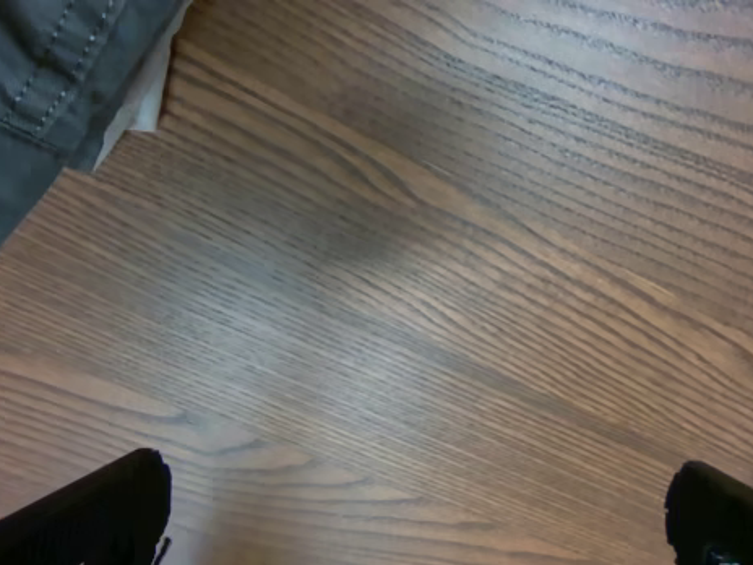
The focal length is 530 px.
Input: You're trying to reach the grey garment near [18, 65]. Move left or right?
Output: Left
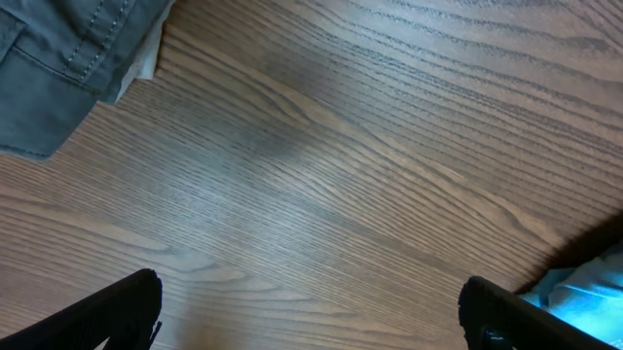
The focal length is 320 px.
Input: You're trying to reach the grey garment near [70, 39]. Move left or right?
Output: Left
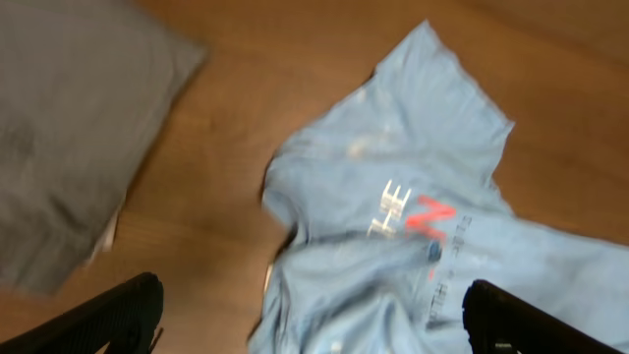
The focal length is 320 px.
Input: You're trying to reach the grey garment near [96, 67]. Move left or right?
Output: Left
